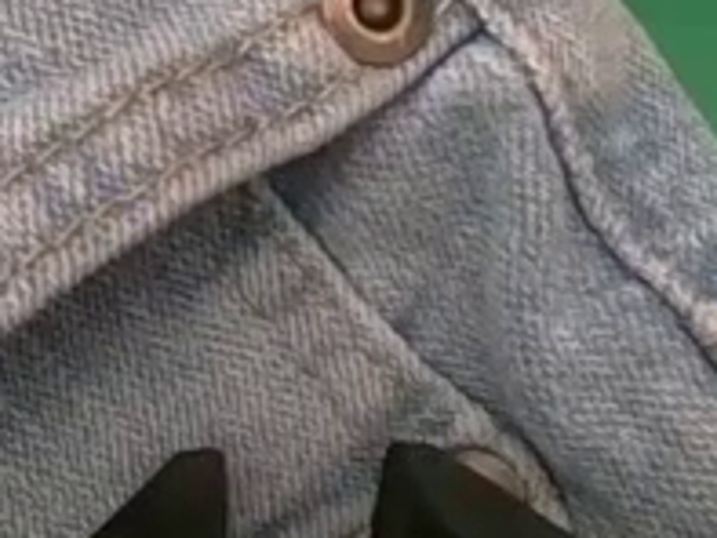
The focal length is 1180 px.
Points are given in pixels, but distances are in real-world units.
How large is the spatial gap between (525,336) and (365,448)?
0.018m

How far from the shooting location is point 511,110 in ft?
0.338

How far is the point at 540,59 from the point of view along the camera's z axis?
103 millimetres

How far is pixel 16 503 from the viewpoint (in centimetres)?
10.3

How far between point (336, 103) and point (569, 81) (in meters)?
0.020

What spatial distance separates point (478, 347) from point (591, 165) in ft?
0.062

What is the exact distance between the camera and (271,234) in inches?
4.21

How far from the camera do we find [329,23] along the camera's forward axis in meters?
0.102

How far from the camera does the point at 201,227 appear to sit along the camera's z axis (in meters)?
0.106

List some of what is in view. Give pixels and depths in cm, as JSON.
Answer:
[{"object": "rivet", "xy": [365, 9], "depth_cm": 10.3}]

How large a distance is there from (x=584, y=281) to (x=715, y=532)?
0.081 ft

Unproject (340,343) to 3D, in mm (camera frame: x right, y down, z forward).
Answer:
(-2, 7, 108)

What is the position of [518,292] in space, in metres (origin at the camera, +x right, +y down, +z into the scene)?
(0.014, 0.002, 0.106)

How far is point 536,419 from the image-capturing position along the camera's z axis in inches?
4.25

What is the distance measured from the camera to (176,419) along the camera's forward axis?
0.346 ft
